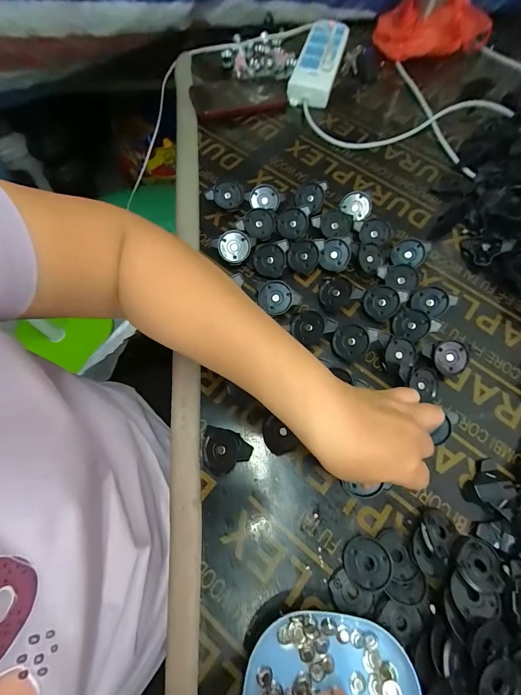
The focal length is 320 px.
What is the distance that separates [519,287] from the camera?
0.42 metres

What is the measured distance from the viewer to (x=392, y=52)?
63.0 cm

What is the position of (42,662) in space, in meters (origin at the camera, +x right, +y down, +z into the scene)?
(-0.116, 0.168, 0.168)

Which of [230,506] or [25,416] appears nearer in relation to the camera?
[25,416]

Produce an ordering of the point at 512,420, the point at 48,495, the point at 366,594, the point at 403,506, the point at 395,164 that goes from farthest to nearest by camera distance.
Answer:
1. the point at 395,164
2. the point at 512,420
3. the point at 403,506
4. the point at 366,594
5. the point at 48,495

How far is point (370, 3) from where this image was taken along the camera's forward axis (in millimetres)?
643

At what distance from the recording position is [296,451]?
0.35m

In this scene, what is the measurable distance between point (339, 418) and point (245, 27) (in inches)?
32.93

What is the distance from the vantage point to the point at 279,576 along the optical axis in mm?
304

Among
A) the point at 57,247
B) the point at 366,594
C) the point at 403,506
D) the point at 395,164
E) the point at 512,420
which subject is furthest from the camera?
the point at 395,164

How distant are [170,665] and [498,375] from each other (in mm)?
458

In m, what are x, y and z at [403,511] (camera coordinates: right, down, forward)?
(0.149, 0.170, 0.328)

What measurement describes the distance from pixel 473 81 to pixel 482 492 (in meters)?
0.76

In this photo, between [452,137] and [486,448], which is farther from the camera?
[452,137]

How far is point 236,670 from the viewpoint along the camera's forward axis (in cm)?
27.5

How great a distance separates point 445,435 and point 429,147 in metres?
0.50

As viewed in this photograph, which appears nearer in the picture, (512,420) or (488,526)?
(488,526)

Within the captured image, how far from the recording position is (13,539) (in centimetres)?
17.0

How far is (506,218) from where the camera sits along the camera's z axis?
45.0 cm

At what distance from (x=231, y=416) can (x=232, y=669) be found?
22.0 centimetres

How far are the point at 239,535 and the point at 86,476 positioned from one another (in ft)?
0.56

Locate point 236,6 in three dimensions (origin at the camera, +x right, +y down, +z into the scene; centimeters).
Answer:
(-4.8, -68.1, 63.0)

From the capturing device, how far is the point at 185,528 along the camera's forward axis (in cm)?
30.6
